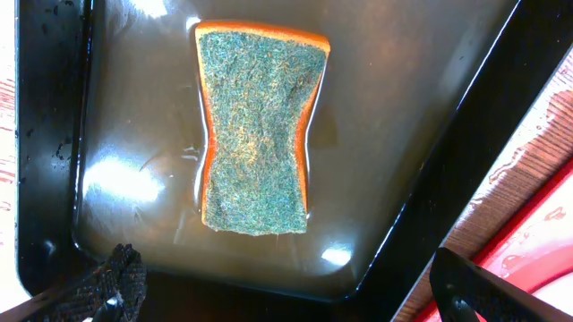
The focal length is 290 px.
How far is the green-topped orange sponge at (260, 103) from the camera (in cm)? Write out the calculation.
Physical size ≈ 9.3 cm
Edges: (255, 235), (263, 25)
Size in the image = √((263 - 255)² + (235 - 25)²) = 210 px
Distance from the camera = focal length × physical size / size in the image = 290 × 9.3 / 210 = 12.8 cm
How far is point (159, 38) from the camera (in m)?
0.128
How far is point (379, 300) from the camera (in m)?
0.172
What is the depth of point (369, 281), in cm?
18.5
